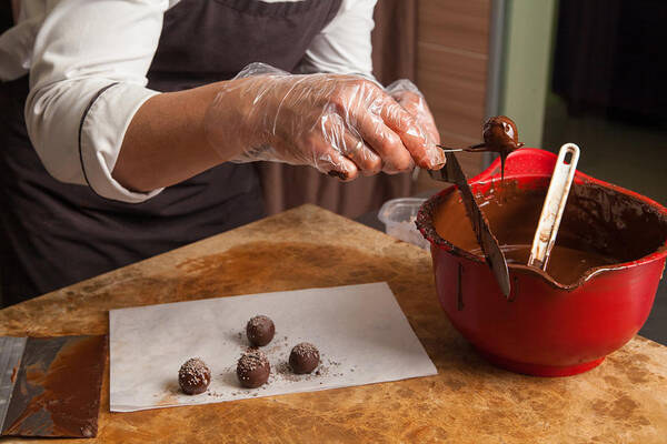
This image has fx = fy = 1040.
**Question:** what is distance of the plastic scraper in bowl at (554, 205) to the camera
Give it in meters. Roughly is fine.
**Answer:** 0.93 m

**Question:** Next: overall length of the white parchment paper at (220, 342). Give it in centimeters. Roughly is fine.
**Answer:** 27 cm

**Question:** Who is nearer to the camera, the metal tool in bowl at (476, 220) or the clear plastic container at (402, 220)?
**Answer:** the metal tool in bowl

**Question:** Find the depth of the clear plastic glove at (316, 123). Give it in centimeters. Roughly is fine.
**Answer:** 88 cm

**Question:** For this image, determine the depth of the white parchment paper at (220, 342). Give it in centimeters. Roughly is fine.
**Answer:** 93 cm

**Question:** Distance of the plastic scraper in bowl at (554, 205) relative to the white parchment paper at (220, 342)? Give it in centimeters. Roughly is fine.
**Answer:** 32 cm

